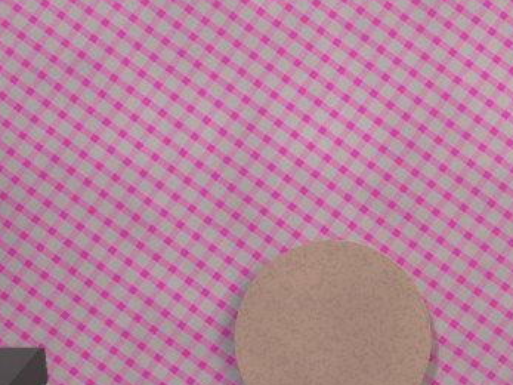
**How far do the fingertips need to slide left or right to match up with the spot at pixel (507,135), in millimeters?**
right 74

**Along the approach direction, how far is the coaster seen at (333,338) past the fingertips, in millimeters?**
250

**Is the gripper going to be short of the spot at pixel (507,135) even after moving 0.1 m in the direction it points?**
Yes.

